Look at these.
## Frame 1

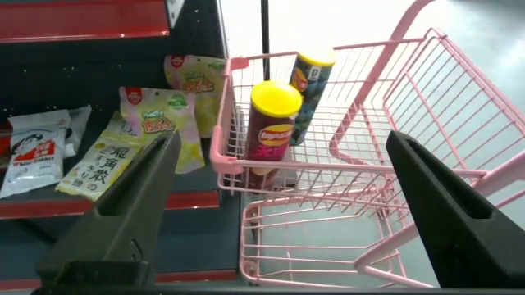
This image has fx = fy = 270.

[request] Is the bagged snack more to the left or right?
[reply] Left.
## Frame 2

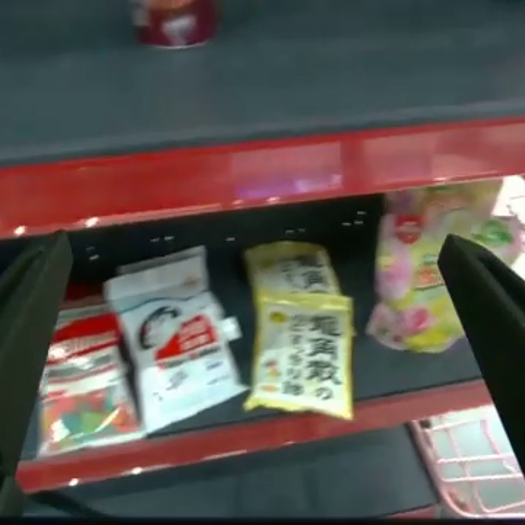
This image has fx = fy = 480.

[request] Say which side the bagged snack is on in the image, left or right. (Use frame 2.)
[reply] Left.
